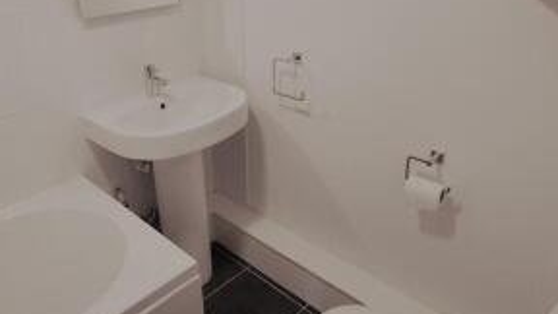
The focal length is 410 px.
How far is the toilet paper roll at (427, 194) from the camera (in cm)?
124.0
